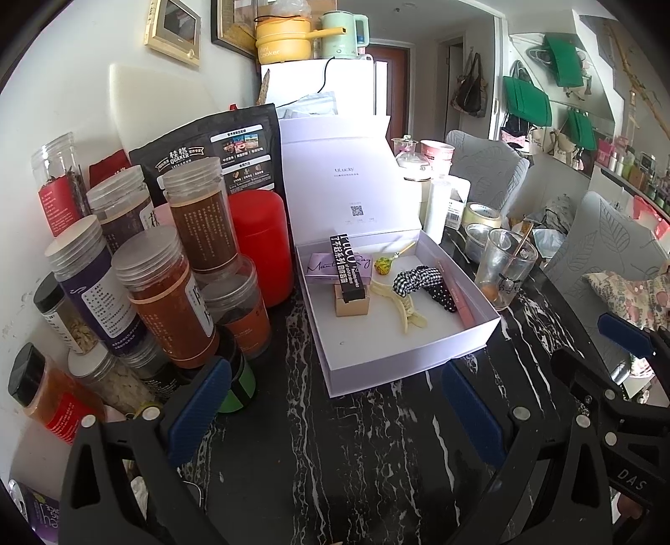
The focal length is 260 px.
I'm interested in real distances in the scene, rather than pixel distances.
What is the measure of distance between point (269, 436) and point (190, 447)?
0.20 metres

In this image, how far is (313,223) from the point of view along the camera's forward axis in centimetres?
40.4

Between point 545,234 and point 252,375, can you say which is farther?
point 545,234

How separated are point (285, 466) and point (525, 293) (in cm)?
47.3

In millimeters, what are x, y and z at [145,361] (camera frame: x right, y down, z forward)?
(-178, 73, 188)

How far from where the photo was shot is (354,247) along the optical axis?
42.1 centimetres

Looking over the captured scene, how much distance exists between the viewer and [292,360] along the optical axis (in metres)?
0.31

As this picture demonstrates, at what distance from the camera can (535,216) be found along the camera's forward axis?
5.150 feet

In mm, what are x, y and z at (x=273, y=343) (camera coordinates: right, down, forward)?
(-80, 78, 326)

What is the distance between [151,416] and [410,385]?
0.894 feet

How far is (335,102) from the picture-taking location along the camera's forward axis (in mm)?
533

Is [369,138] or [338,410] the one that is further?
[369,138]

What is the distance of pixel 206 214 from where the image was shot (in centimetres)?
20.5

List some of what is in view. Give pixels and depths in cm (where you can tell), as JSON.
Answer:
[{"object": "open white box", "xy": [418, 356], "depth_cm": 26.2}, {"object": "checked scrunchie", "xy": [418, 278], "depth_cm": 35.2}, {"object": "red canister", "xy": [262, 243], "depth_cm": 30.2}, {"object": "lollipop", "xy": [383, 265], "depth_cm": 40.8}, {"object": "glass mug", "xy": [505, 268]}, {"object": "pink stick", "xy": [458, 300], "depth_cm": 33.5}]

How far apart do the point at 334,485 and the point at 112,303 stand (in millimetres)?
255

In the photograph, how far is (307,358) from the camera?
30.9 cm

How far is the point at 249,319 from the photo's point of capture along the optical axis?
0.885ft

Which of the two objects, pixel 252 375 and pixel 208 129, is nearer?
pixel 252 375
